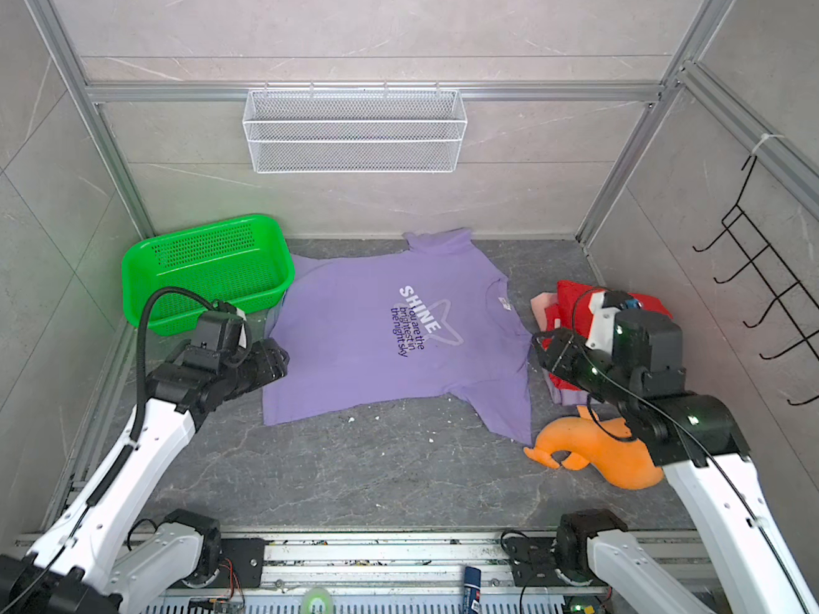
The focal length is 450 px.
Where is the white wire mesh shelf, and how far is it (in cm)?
(277, 136), 89.7 cm
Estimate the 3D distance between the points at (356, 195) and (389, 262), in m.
0.196
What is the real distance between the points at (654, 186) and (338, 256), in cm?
75.5
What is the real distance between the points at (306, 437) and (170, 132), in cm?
72.7
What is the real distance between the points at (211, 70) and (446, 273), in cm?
71.6
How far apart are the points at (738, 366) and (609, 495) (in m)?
0.320
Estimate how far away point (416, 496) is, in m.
0.823
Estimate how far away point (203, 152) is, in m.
1.059
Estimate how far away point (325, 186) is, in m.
1.140
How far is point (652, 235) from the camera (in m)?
1.007
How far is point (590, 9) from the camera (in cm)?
83.6
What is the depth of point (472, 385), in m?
0.941
